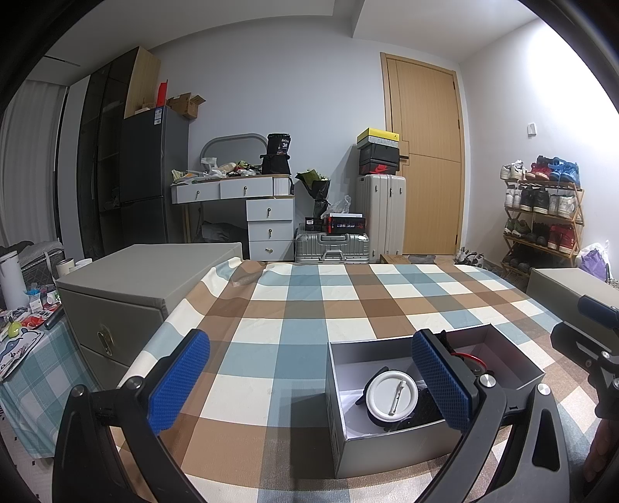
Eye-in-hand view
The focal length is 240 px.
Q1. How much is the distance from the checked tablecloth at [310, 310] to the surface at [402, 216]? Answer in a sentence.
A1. The real-world distance between the checked tablecloth at [310, 310] and the surface at [402, 216] is approximately 1504 millimeters.

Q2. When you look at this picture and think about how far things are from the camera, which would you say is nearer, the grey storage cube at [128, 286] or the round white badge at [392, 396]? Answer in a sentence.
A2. Of the two, the grey storage cube at [128, 286] and the round white badge at [392, 396], the one nearest the camera is the round white badge.

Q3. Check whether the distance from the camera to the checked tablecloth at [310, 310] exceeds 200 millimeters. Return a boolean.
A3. true

